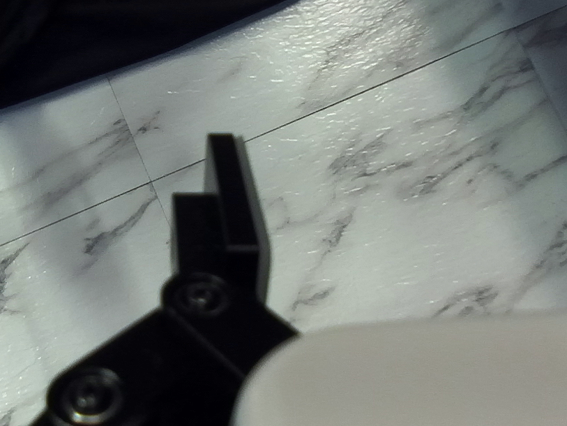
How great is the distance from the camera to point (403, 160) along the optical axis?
59.4cm

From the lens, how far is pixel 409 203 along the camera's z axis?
59.4cm

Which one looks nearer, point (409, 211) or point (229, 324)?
point (229, 324)

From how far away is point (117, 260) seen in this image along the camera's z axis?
566 millimetres

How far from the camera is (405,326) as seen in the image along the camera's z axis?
0.086 m

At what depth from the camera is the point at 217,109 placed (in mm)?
579

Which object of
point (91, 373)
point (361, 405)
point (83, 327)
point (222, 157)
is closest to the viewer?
point (361, 405)

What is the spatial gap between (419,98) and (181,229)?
494mm

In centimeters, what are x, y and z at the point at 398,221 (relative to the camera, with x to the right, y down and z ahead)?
(8.5, 0.6, 59.2)

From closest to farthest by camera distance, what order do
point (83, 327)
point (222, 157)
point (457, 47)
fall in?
point (222, 157) → point (83, 327) → point (457, 47)

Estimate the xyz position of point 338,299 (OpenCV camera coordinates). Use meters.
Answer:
(0.039, 0.065, 0.585)

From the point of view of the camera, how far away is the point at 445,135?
0.599 metres

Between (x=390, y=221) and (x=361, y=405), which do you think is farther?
(x=390, y=221)

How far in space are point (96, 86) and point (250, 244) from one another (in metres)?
0.489

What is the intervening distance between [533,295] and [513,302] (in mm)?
16

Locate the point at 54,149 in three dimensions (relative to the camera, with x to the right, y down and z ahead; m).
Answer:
(-0.181, -0.049, 0.563)

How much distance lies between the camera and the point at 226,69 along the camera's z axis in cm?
58.1

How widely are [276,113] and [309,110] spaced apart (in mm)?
26

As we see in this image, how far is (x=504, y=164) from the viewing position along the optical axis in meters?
0.603

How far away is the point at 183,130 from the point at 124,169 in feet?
0.182

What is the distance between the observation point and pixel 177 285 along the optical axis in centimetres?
10.9

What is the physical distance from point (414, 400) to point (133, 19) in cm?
52.5
